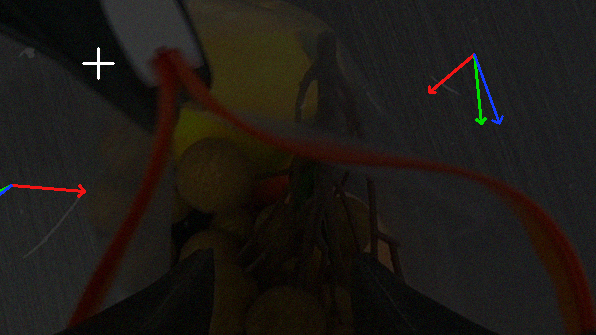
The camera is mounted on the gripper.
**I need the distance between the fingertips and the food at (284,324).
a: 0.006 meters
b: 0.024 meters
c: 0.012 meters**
b: 0.024 meters

